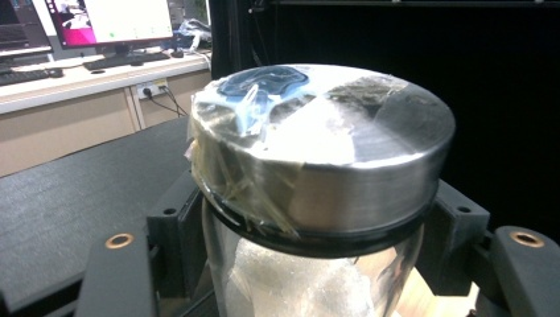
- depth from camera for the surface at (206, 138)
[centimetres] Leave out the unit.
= 6.4
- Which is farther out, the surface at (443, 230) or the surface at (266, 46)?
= surface at (266, 46)
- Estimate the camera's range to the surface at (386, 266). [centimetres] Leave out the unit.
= 6.9
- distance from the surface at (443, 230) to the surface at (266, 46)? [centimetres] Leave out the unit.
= 145.9
